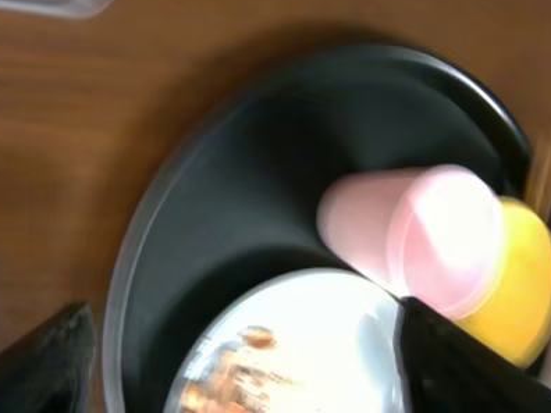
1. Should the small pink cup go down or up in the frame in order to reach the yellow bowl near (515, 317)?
down
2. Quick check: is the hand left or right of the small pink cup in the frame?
left
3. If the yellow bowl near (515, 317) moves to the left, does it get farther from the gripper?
no
